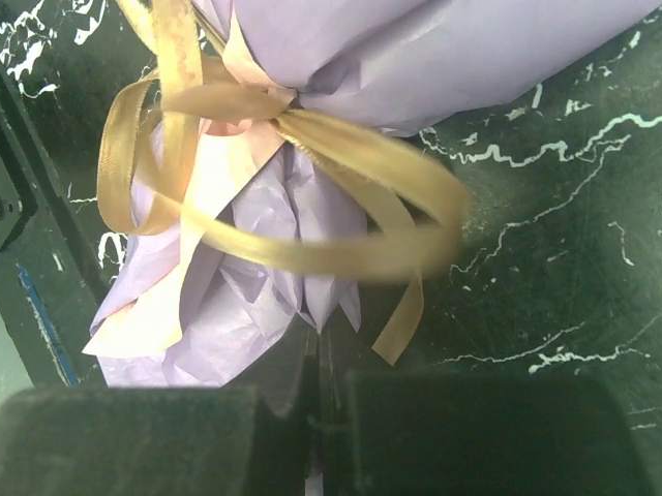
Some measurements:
> How distant is the crinkled paper located at column 229, row 300 from the ribbon located at column 333, row 252?
(1) 8 cm (2) 4 cm (3) 2 cm
(2)
> How distant is the spot at pixel column 224, row 333 from the spot at pixel column 641, row 44?
(1) 27 cm (2) 14 cm (3) 96 cm (4) 51 cm
(2)
> How distant is the spot at pixel column 520, row 247 from the spot at pixel column 77, row 162?
(1) 37 cm (2) 57 cm (3) 24 cm (4) 88 cm
(3)
